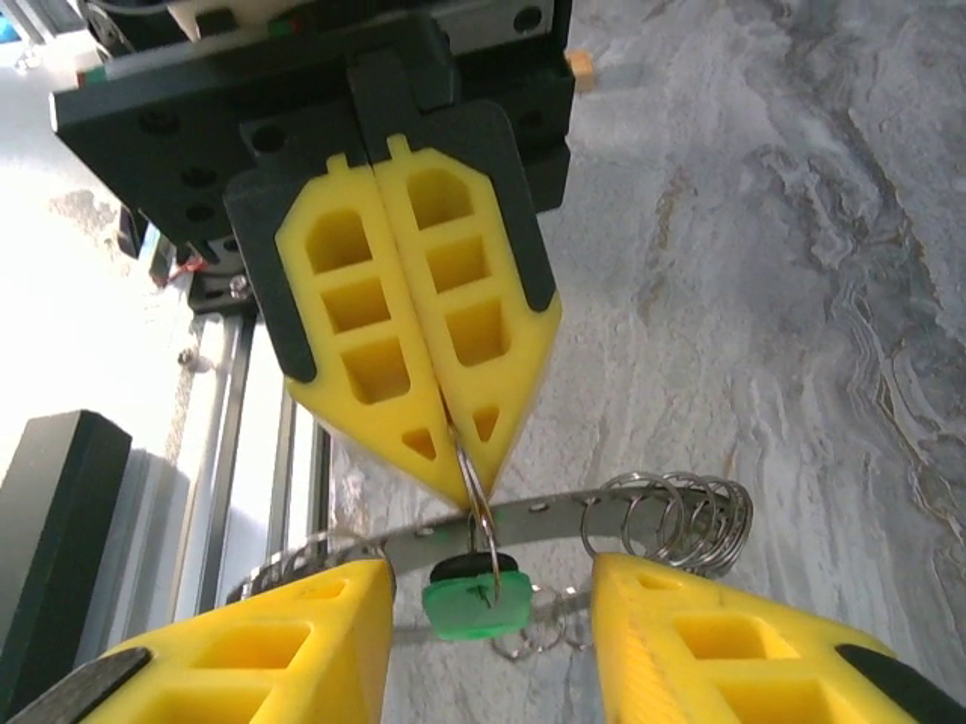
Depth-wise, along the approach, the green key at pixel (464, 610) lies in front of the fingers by 0.3 inches.
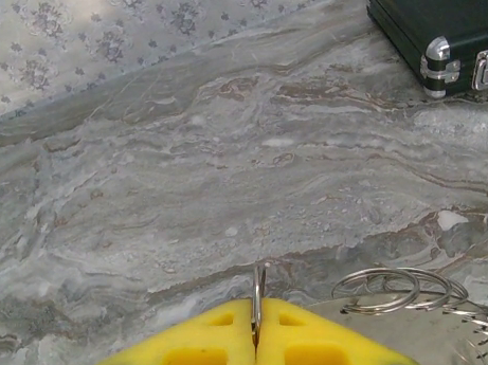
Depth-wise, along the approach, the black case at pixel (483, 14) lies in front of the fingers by 13.6 inches.
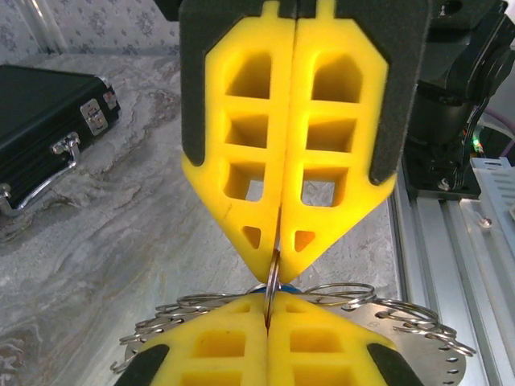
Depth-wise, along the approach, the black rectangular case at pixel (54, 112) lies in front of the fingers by 11.4 inches.
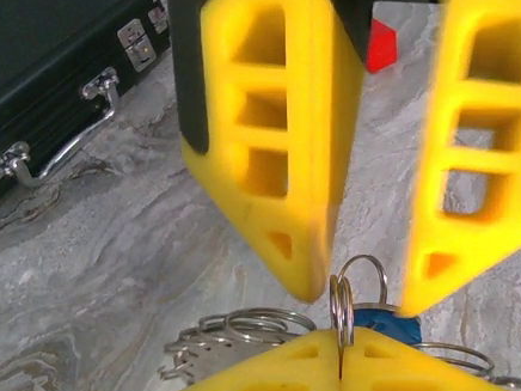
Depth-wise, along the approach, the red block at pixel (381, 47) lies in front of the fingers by 13.2 inches.
